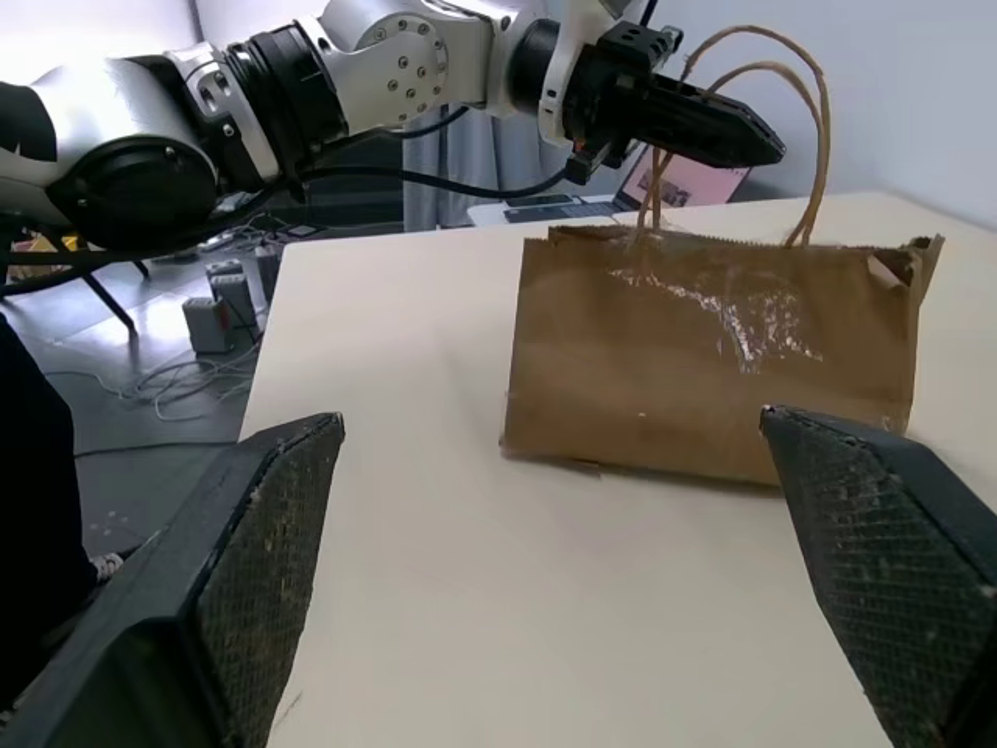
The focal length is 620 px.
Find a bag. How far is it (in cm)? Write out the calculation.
Position in the image: (717, 351)
Edges: (526, 245), (926, 292)
Size in pixels = √((926 − 526)² + (292 − 245)²) = 403 px
Real size ≈ 19.9 cm
Distance from the camera = focal length × real size ÷ size in pixels = 620 × 19.9 ÷ 403 = 30.6 cm
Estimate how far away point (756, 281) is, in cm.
31.7
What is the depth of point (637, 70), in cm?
29.4
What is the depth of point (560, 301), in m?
0.334
